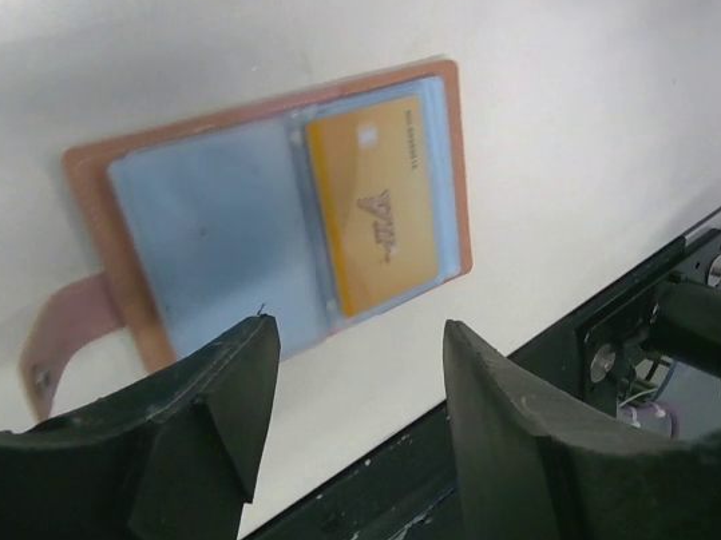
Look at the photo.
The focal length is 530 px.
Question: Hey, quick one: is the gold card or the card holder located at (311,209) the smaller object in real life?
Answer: gold card

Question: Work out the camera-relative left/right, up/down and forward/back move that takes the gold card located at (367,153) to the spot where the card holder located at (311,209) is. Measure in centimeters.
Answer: left by 2.2, then down by 2.3, then back by 0.7

